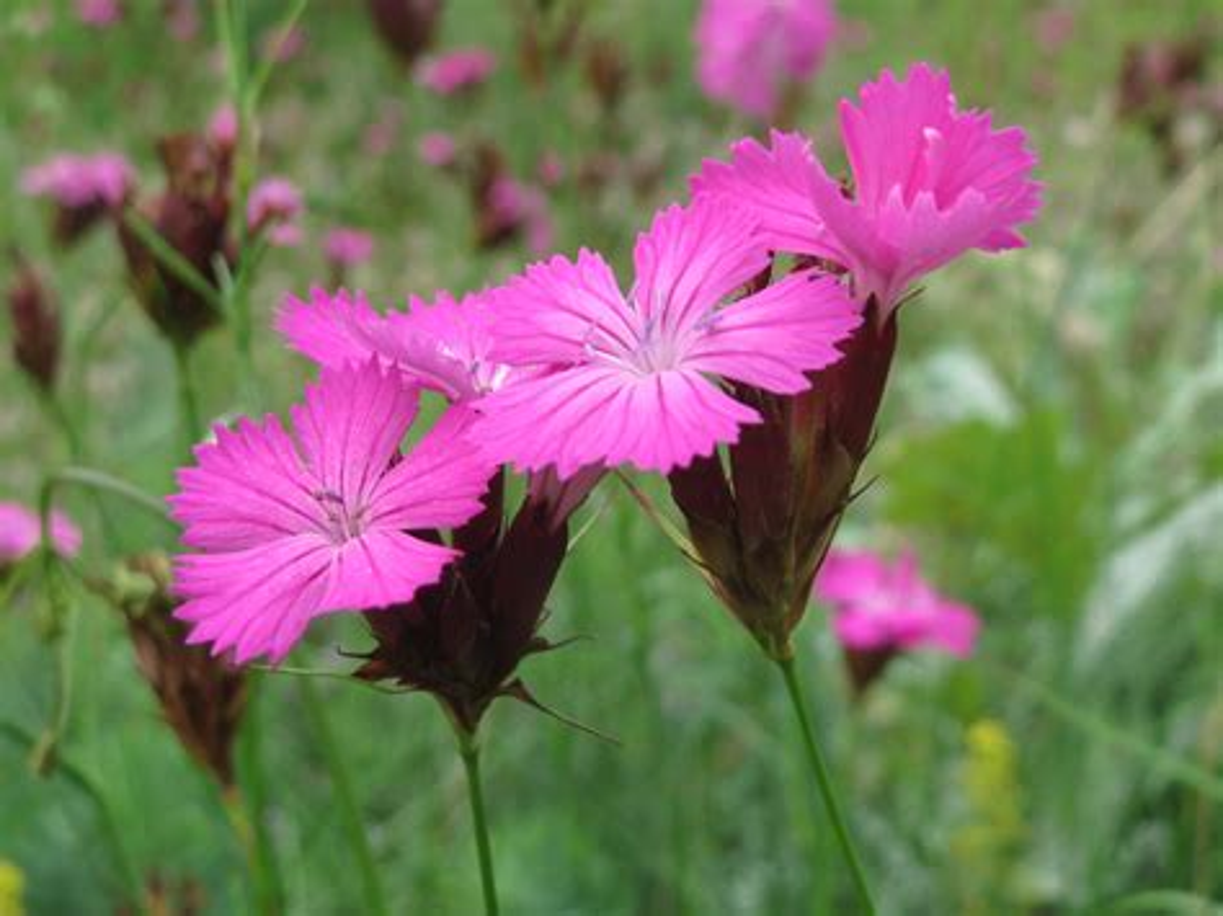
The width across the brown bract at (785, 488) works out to 1 centimeter.
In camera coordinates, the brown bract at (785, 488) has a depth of 15 centimeters.
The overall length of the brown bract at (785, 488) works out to 2 centimeters.
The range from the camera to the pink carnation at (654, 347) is 15 centimeters.
